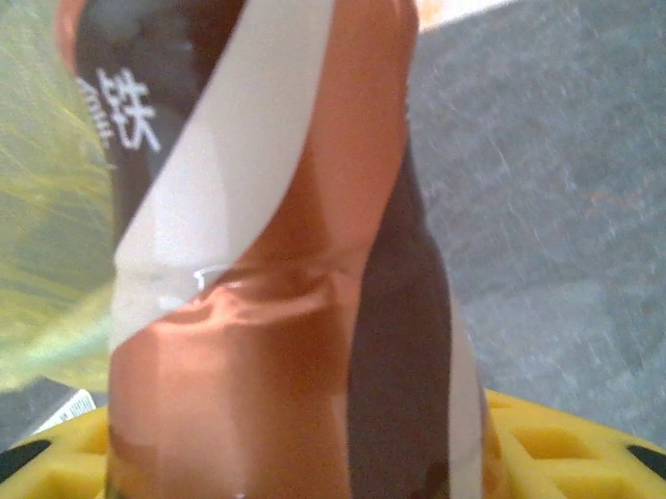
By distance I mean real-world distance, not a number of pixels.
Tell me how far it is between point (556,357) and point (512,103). 25.7 cm
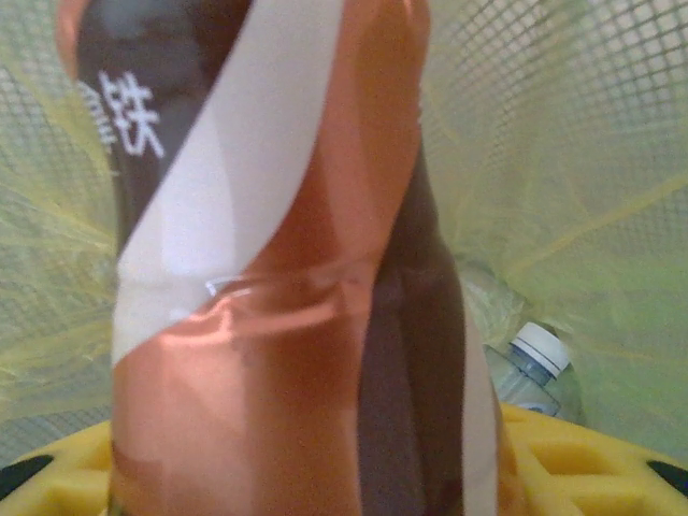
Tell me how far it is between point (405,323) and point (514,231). 15.4 cm
